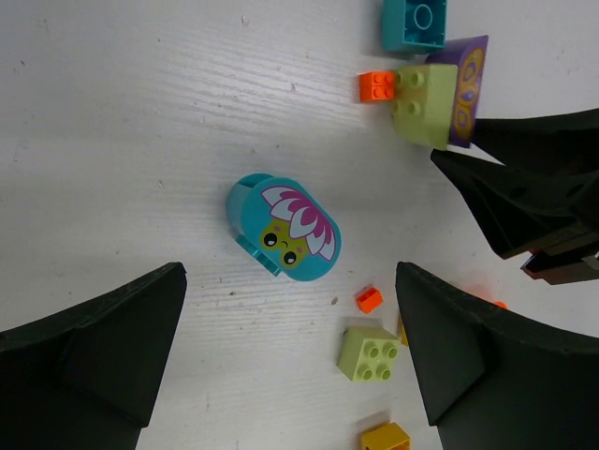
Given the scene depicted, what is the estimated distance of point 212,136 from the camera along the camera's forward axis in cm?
19.2

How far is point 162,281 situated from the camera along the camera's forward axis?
12.6 cm

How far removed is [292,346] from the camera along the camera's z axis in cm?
24.0

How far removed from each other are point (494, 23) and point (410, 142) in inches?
4.25

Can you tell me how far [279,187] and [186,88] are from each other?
68 mm

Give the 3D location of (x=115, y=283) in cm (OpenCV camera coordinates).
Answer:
(-9.6, 2.7, 18.7)

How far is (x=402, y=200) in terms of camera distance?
253 mm

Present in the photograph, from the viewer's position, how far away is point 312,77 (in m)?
0.21

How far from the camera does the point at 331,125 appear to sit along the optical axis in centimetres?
22.0

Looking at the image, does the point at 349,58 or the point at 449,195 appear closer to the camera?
the point at 349,58

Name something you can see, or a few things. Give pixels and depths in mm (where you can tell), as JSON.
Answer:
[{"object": "yellow brick", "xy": [386, 437]}, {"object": "lime brick", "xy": [370, 352], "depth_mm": 239}, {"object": "table", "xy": [123, 123], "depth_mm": 174}]

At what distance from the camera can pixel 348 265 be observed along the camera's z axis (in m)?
0.24

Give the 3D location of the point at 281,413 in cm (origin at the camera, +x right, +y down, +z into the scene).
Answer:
(-1.4, 12.4, 24.7)

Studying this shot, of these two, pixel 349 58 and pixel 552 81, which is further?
pixel 552 81

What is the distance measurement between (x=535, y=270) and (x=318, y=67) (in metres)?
0.17

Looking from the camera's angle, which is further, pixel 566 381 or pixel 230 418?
pixel 230 418

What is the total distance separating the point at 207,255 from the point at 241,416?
111 millimetres

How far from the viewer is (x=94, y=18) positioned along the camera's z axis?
0.16 m
